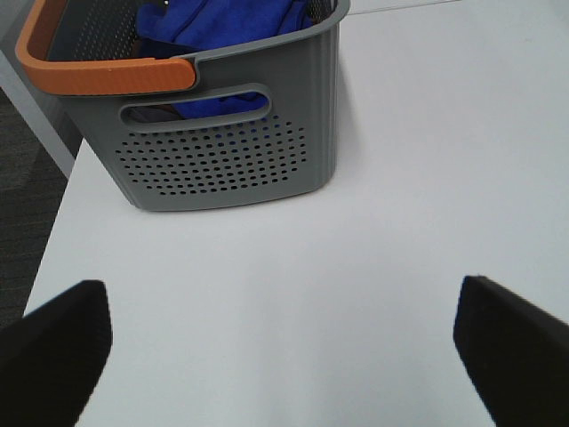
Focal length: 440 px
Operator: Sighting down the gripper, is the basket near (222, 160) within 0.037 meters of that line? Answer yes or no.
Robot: No.
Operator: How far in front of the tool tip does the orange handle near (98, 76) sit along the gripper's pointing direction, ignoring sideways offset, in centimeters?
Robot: 22.3 centimeters.
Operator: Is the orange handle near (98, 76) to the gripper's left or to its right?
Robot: Left.
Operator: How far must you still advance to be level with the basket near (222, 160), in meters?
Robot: 0.282 meters.
